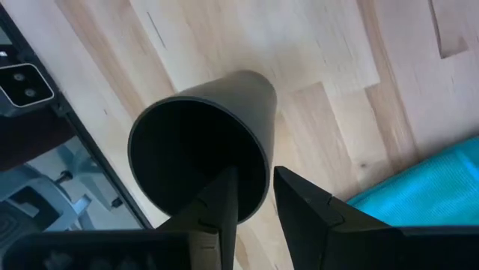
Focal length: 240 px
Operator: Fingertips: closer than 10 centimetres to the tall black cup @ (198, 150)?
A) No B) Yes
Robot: B
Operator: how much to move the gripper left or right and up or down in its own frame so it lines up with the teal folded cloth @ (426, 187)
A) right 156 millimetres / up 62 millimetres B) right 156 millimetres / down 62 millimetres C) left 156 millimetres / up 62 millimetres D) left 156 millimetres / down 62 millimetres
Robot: B
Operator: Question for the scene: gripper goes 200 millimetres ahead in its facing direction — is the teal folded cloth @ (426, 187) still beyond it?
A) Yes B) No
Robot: B
